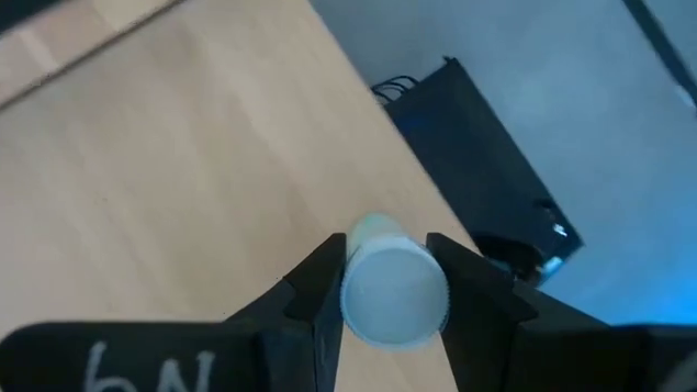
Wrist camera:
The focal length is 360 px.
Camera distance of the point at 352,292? ~8.3 cm
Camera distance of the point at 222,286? ~14.1 cm
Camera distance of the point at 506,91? ~120.6 cm
